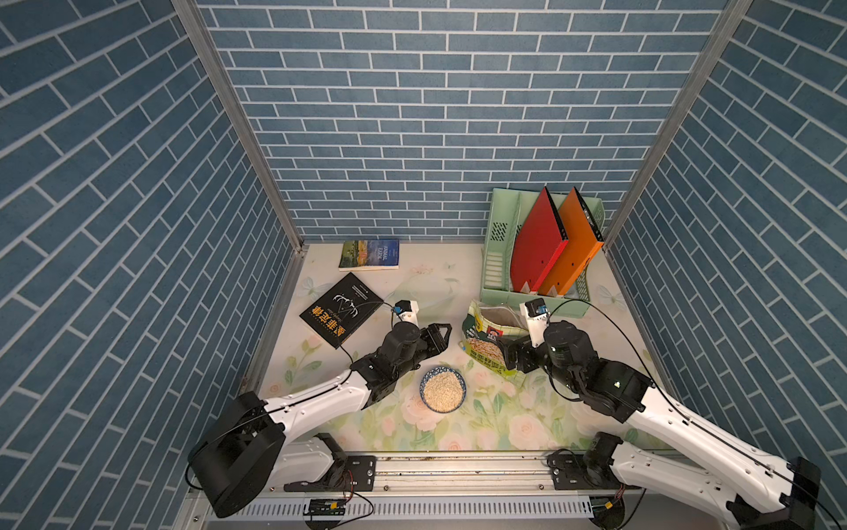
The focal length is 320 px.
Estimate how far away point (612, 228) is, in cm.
119.8
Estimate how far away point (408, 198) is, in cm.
111.6
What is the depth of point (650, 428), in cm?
48.5
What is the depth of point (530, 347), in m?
0.65
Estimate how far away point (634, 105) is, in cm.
89.1
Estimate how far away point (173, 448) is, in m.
0.68
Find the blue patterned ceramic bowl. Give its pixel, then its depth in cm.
(443, 390), 81.0 cm
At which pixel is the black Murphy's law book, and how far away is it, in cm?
(336, 315), 98.7 cm
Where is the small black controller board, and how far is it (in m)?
(318, 506), 0.730 m
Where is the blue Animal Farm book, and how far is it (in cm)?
(356, 254), 118.4 cm
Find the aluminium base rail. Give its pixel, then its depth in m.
(412, 491), 0.733 m
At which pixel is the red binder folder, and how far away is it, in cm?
(544, 231), 82.9 cm
